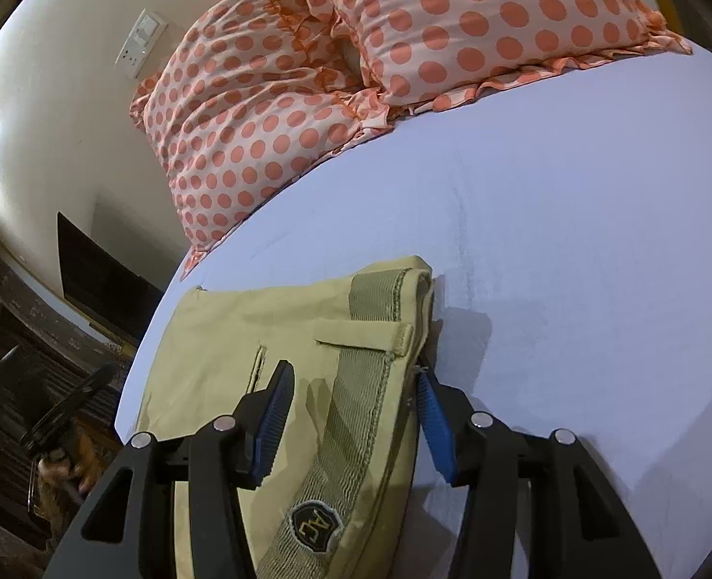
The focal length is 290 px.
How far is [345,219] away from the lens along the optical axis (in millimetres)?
241

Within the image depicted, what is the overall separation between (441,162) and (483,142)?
38 mm

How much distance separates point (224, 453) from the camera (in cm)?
6.5

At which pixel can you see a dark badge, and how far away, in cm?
[315, 523], 9.1 cm

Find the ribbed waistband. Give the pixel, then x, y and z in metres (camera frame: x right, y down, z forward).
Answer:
[357, 411], at (0.001, 0.053, 0.119)

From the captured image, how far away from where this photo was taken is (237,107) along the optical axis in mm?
379

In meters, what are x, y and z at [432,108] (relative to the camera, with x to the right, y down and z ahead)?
(0.084, -0.196, 0.267)

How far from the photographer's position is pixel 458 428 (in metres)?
0.075

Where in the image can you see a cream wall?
(43, 125)

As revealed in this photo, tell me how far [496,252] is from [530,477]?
102 mm

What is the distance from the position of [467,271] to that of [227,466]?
0.128 meters

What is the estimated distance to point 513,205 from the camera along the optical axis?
139 millimetres

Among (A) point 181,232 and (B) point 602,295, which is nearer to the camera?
(B) point 602,295

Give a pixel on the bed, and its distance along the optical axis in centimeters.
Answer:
(567, 249), 10.6 centimeters

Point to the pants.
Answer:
(297,323)

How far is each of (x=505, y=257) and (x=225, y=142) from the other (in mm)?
450

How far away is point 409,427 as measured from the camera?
0.109 m

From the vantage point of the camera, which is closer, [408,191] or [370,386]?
[370,386]

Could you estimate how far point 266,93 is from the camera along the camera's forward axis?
1.201 ft

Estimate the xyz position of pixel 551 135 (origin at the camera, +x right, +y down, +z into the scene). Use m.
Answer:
(0.133, -0.105, 0.146)

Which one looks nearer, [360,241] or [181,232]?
[360,241]

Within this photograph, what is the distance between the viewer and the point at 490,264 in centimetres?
13.0

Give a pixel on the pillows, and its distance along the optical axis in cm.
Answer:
(276,110), 36.7 cm
